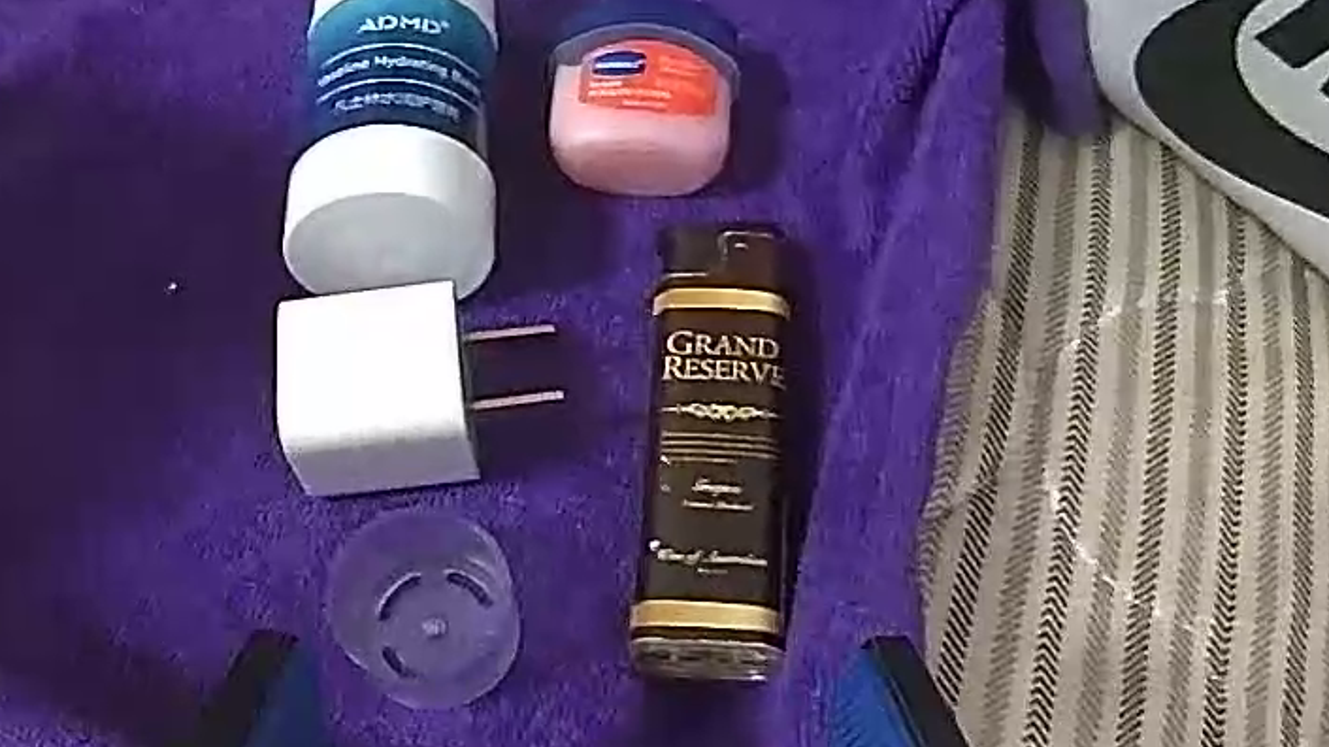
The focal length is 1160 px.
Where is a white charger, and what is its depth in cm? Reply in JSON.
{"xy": [379, 393], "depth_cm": 17.0}
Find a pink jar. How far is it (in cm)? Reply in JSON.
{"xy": [643, 91], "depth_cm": 20.7}
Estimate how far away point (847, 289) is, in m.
0.201
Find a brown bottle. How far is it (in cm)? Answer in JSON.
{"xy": [719, 478], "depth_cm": 17.7}
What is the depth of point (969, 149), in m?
0.183
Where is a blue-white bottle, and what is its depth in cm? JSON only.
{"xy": [398, 100], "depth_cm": 18.8}
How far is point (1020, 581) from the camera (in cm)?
18.1
